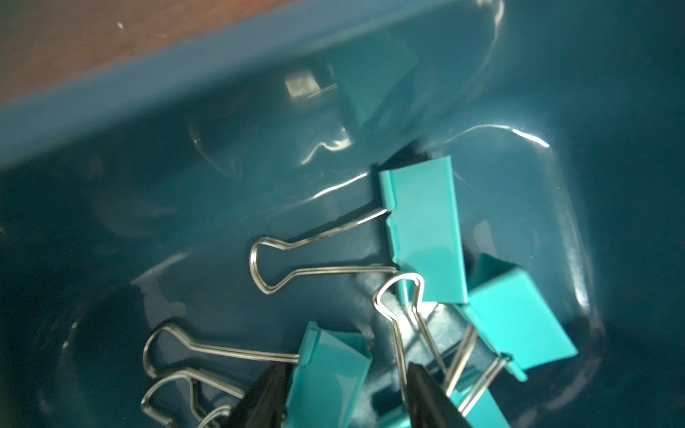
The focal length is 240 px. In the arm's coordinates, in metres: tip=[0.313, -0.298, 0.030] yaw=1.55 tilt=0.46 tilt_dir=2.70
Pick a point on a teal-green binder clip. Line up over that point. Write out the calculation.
Teal-green binder clip: at (329, 373)
Going straight down, the gripper lands at: (343, 365)
Offset right in the picture ≈ -0.006 m
Offset up in the picture ≈ 0.003 m
Picture right, in the arm's axes = (cos(yaw), sin(yaw)) = (cos(1.55), sin(1.55)) = (0.021, 1.000)
Picture up, in the arm's axes = (-sin(yaw), cos(yaw)) = (-1.000, 0.021)
Move = offset right × picture right + offset up × picture up = -0.006 × (0.021, 1.000) + 0.003 × (-1.000, 0.021) = (-0.003, -0.006) m
Target = tip + move = (0.313, -0.298) + (-0.003, -0.006) = (0.310, -0.304) m
Length of the move = √((-0.003)² + (-0.006)²) = 0.007 m
Already lined up (within 0.02 m)? 0.007 < 0.02, so yes
